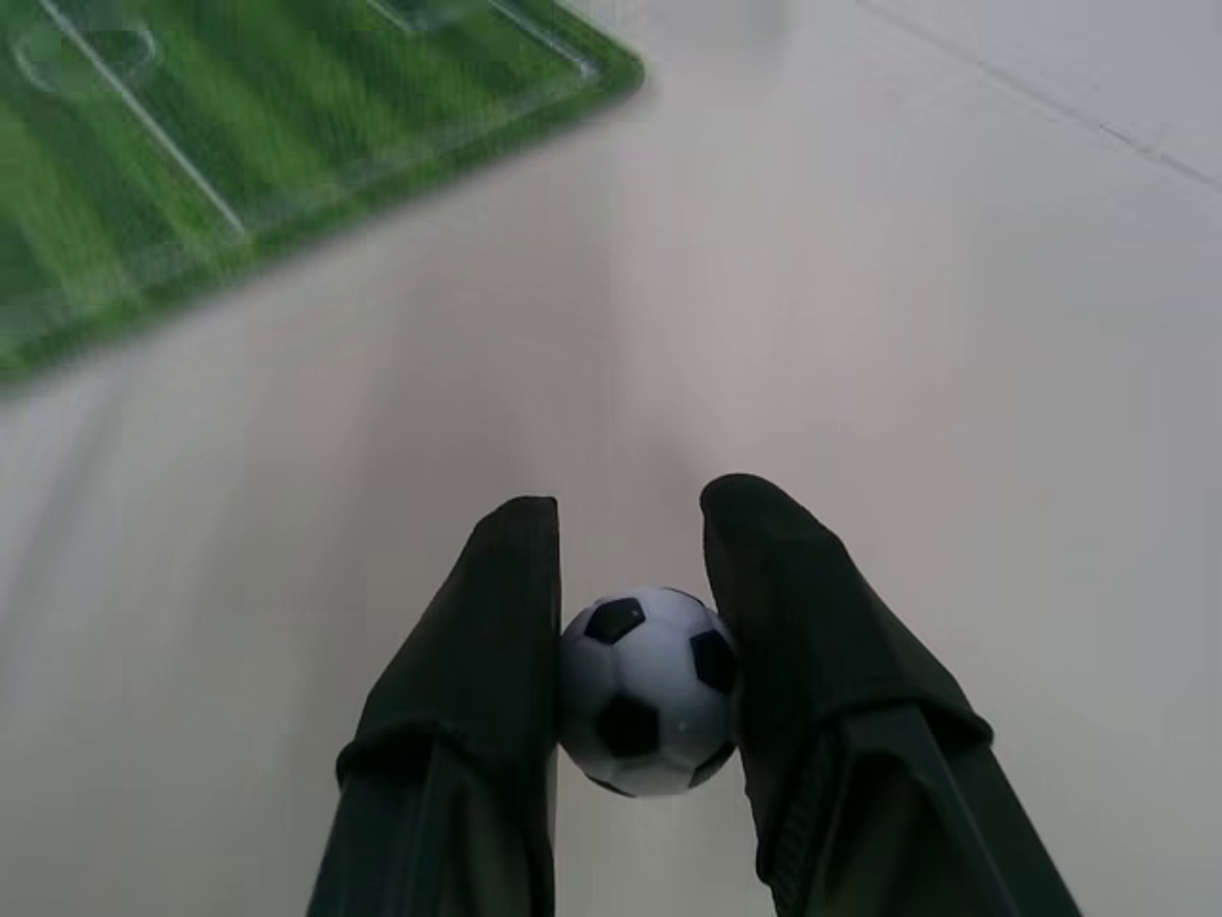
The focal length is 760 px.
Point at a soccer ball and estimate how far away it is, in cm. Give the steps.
Location: (646, 654)
Opposite edges: (649, 589), (649, 795)
Size in pixels = 795 - 589 = 206 px
Real size ≈ 2.1 cm
Depth = focal length * real size / size in pixels = 760 * 2.1 / 206 = 7.7 cm
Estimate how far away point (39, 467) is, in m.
0.136
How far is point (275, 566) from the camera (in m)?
0.128
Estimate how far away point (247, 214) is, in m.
0.173
